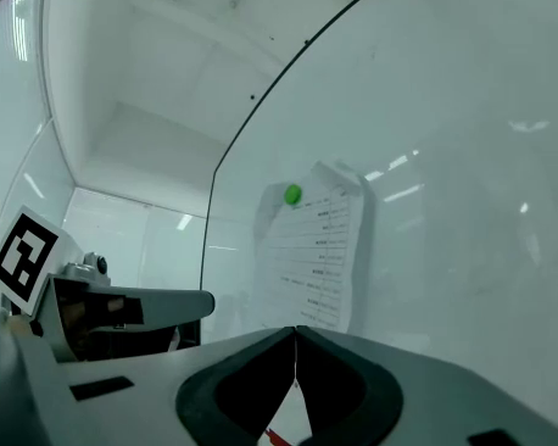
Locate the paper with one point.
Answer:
[317, 256]

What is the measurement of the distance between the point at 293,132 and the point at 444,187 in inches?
10.53

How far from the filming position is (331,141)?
222 millimetres

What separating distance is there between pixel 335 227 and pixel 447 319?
0.129m

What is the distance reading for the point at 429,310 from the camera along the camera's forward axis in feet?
0.307

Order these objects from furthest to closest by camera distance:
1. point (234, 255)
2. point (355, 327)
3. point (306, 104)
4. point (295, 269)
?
1. point (234, 255)
2. point (306, 104)
3. point (295, 269)
4. point (355, 327)

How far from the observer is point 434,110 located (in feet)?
0.382

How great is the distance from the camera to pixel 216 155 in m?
3.202

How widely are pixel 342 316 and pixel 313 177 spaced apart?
17.1cm

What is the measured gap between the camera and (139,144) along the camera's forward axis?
8.021 feet

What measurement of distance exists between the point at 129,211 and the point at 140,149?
996 millimetres

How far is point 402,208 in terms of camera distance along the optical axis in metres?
0.130

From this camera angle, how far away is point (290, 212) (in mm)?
262

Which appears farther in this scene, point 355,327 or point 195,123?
point 195,123

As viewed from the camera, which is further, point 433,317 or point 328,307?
point 328,307

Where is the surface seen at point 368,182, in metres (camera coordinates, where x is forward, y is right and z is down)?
(0.164, 0.086, -0.041)

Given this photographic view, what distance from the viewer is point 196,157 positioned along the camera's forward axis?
2.978 m

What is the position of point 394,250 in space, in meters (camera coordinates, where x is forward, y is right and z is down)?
(0.128, 0.091, 0.021)
